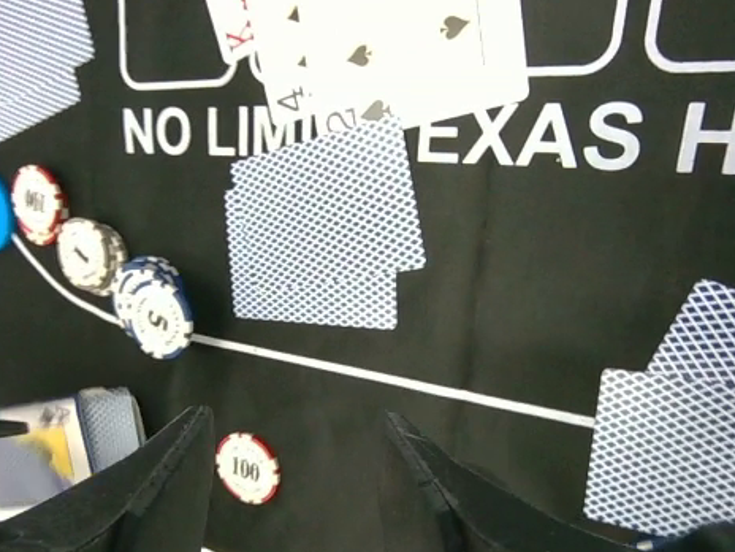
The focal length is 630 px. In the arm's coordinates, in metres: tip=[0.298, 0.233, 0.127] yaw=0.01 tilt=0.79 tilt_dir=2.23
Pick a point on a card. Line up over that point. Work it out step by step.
Card: pixel (729, 337)
Going straight down, the gripper lands at: (459, 319)
Error right in the picture: about 0.093 m
Error up in the picture: about 0.006 m (measured parallel to the ground, though from here the point appears below the landing spot)
Picture right, in the arm's axes = (cos(yaw), sin(yaw)) = (cos(0.01), sin(0.01)) = (1.000, 0.010)
Picture up, in the arm's axes = (-sin(yaw), cos(yaw)) = (-0.010, 1.000)
Move = error right * picture right + error up * picture up = 0.093 * (1.000, 0.010) + 0.006 * (-0.010, 1.000) = (0.093, 0.007) m
Target = tip + move = (0.298, 0.233) + (0.093, 0.007) = (0.391, 0.240) m
Length of the move = sqrt(0.093^2 + 0.007^2) = 0.093 m
Lined up before the move (within 0.02 m)? 0.093 >= 0.02, so no
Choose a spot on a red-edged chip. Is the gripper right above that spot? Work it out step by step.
Red-edged chip: pixel (247, 463)
Going straight down, the gripper lands at: (459, 319)
Error right in the picture: about -0.107 m
Error up in the picture: about -0.091 m
Picture right, in the arm's axes = (cos(yaw), sin(yaw)) = (cos(0.01), sin(0.01)) = (1.000, 0.010)
Picture up, in the arm's axes = (-sin(yaw), cos(yaw)) = (-0.010, 1.000)
Move = error right * picture right + error up * picture up = -0.107 * (1.000, 0.010) + (-0.091) * (-0.010, 1.000) = (-0.106, -0.092) m
Target = tip + move = (0.298, 0.233) + (-0.106, -0.092) = (0.192, 0.141) m
Length of the move = sqrt((-0.106)^2 + (-0.092)^2) = 0.140 m
Lined up (within 0.02 m)? 0.140 >= 0.02, so no
